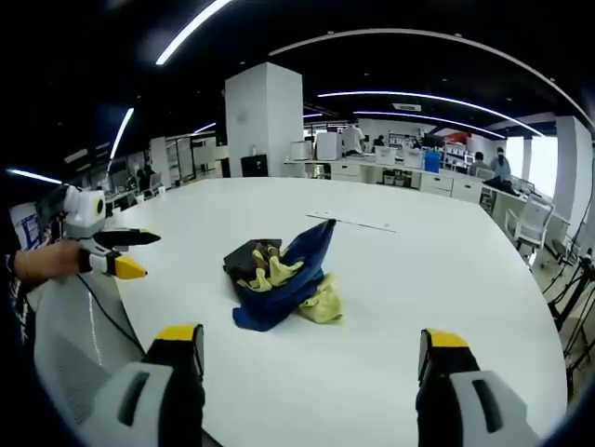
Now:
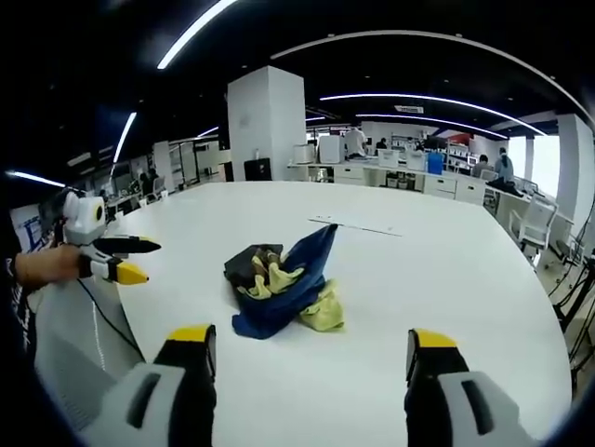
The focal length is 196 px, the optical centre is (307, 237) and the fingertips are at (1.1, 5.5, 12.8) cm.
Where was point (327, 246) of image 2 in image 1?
[325, 241]
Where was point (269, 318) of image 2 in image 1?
[269, 311]
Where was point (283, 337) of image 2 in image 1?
[282, 329]
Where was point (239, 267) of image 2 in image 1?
[239, 261]
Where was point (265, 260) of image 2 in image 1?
[265, 254]
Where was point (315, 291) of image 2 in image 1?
[314, 283]
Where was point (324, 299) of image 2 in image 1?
[323, 292]
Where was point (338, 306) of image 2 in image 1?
[337, 300]
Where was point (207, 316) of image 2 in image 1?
[206, 310]
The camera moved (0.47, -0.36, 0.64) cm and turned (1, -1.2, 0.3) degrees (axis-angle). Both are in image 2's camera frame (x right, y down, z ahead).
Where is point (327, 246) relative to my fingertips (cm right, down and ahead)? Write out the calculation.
Same point in image 1: (325, 241)
Lens distortion: small
With the camera's turn undone = (325, 241) rotated by (-1, 1.2, -0.3) degrees = (329, 244)
Shift in x = 329 - 327 = 2 px, too small to triangulate
Depth ~ 27.3 cm
Right of the camera = (x - centre x) * depth / focal length = (327 - 307) * 27.3 / 196 = 2.8 cm
Down from the camera = (y - centre y) * depth / focal length = (246 - 237) * 27.3 / 196 = 1.3 cm
Offset = (right, down, depth) - fingertips = (2.8, 1.3, 27.3) - (1.1, 5.5, 12.8) = (1.7, -4.2, 14.5) cm
Is that point where the fingertips would close? no
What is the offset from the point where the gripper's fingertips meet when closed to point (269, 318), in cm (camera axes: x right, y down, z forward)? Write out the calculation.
Same point in image 1: (269, 311)
Lens distortion: small
With the camera's turn undone = (269, 311) rotated by (-1, 1.2, -0.3) degrees = (273, 315)
Shift in x = 273 - 269 = 4 px, too small to triangulate
Depth ~ 25.0 cm
Right of the camera ~ -5.2 cm
Down from the camera ~ 11.1 cm
Offset = (right, down, depth) - fingertips = (-5.2, 11.1, 25.0) - (1.1, 5.5, 12.8) = (-6.3, 5.6, 12.2) cm
Is that point where the fingertips would close? no
